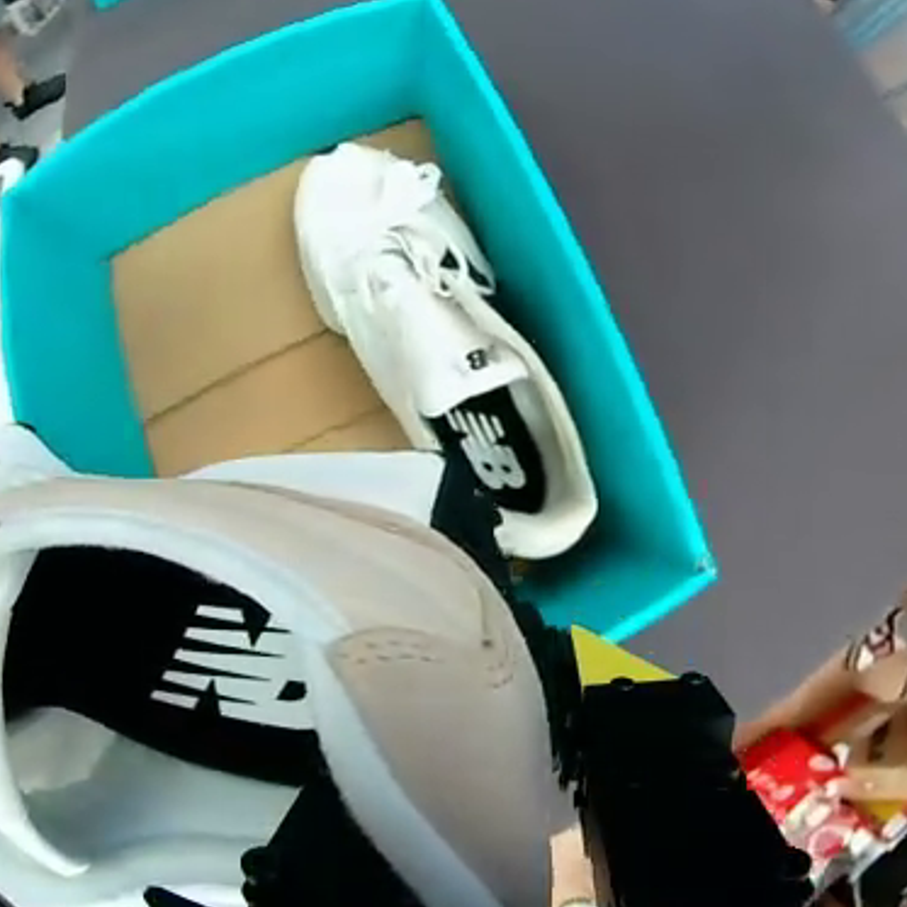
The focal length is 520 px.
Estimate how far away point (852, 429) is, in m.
0.418
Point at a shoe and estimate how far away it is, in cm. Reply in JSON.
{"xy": [400, 275], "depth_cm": 25.4}
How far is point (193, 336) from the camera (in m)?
0.307
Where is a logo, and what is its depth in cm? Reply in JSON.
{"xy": [497, 468], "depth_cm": 30.0}
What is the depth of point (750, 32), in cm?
43.4
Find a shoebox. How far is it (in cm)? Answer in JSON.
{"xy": [168, 348], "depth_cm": 30.2}
